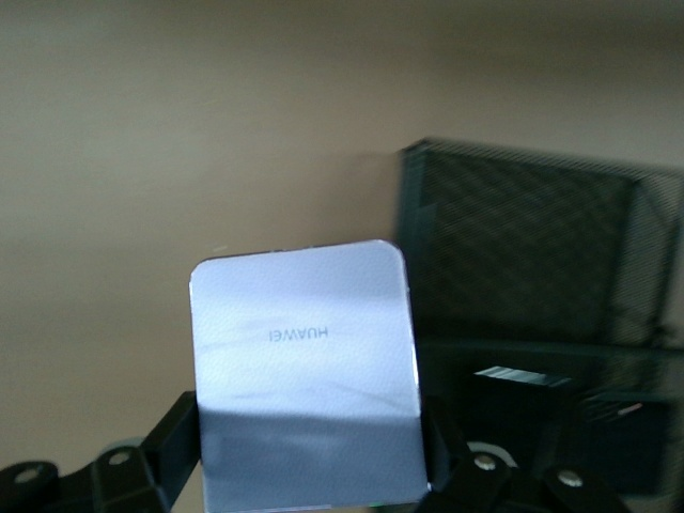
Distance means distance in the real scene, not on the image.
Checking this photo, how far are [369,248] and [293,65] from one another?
11.84 inches

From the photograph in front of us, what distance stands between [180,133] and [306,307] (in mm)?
309

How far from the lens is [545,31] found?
38.9cm

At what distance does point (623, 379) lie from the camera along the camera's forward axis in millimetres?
297

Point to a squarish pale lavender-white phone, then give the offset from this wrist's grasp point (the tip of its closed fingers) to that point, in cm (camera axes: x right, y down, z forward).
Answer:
(305,374), offset (-0.2, -2.1, -2.7)

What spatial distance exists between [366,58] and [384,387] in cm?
33.6

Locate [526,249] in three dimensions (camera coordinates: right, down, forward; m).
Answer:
(0.184, -0.009, 0.418)

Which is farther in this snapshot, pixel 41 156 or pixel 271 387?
pixel 41 156

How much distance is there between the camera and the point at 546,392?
0.293 metres

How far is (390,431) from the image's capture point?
13.3cm

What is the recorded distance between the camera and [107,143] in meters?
0.378

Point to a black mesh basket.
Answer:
(513, 257)

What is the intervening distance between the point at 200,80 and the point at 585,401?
41.2cm

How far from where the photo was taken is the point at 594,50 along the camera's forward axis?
0.395m

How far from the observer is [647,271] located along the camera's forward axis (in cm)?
41.8

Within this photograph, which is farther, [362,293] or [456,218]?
[456,218]

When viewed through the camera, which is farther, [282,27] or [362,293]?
[282,27]

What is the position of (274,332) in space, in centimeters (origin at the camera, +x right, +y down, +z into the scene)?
(-2.4, 2.5, 13.9)

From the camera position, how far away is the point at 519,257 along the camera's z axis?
41.8 centimetres
